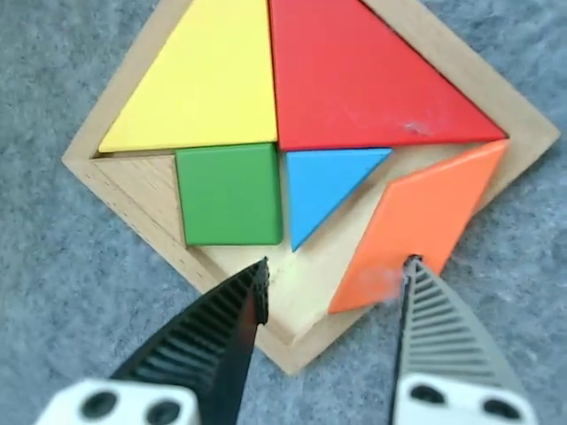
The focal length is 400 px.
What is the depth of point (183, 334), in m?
0.09
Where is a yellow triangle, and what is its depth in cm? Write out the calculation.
Location: (208, 88)
Edges: (179, 19), (188, 146)
Size in pixels = √((188 − 179)² + (146 − 19)²) = 127 px
True size ≈ 4.1 cm
Depth = focal length × true size / size in pixels = 400 × 4.1 / 127 = 12.9 cm
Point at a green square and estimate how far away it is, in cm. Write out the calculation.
Location: (231, 196)
Edges: (180, 200), (279, 193)
Size in pixels = √((279 − 180)² + (200 − 193)²) = 99 px
True size ≈ 3.6 cm
Depth = focal length × true size / size in pixels = 400 × 3.6 / 99 = 14.5 cm
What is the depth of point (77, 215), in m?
0.17
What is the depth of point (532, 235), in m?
0.13
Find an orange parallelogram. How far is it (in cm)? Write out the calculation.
Location: (421, 226)
Edges: (377, 206), (454, 245)
Size in pixels = √((454 − 377)² + (245 − 206)²) = 86 px
True size ≈ 2.6 cm
Depth = focal length × true size / size in pixels = 400 × 2.6 / 86 = 12.1 cm
